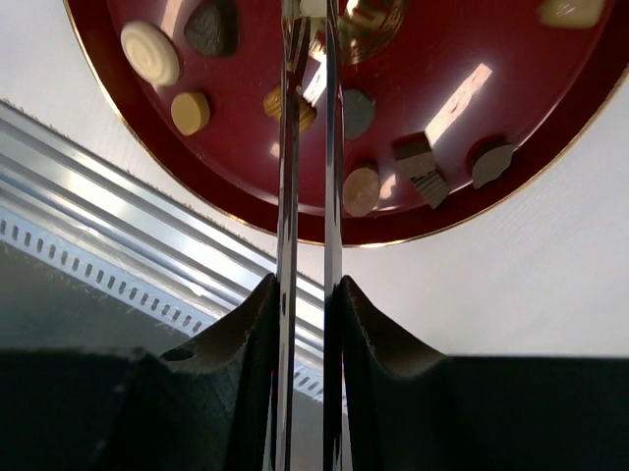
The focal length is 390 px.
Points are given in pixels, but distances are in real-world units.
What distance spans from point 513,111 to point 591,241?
0.12 m

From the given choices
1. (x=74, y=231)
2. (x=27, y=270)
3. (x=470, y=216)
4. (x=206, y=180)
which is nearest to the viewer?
(x=470, y=216)

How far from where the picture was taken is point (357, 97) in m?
0.22

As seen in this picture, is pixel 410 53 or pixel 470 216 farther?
pixel 470 216

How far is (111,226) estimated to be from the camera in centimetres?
31.8

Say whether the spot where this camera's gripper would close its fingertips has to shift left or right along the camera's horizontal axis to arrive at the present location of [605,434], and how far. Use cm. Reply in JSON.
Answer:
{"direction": "right", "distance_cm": 2.6}

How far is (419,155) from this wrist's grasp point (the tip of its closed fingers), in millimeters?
124

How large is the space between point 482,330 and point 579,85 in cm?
20.3

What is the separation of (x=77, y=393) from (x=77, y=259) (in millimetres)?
363

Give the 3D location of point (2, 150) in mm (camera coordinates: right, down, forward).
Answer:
(-240, -65, 292)

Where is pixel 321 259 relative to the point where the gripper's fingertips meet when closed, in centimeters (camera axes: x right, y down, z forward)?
(0.8, 0.2, 16.3)

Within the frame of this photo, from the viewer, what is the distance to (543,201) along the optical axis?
0.859 feet

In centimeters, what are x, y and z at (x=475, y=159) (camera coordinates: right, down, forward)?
(10.0, -4.7, 24.0)

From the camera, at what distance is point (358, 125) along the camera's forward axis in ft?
0.76

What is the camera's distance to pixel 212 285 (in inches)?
13.33

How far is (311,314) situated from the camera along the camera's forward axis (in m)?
0.34

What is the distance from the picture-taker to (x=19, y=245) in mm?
339

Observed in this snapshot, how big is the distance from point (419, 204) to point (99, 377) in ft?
0.83

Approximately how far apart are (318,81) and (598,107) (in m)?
0.15

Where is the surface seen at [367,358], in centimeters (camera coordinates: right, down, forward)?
(1.0, 2.4, 7.4)

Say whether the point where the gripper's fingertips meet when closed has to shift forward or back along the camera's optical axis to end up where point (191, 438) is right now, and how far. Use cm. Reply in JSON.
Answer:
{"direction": "back", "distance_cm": 9.9}

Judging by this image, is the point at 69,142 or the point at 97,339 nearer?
the point at 69,142

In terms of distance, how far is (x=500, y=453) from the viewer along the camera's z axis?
0.096 feet

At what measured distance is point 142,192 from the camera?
11.73 inches

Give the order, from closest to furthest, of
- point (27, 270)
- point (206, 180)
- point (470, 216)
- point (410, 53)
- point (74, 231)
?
point (410, 53) < point (470, 216) < point (206, 180) < point (74, 231) < point (27, 270)

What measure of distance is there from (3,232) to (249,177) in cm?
23.6
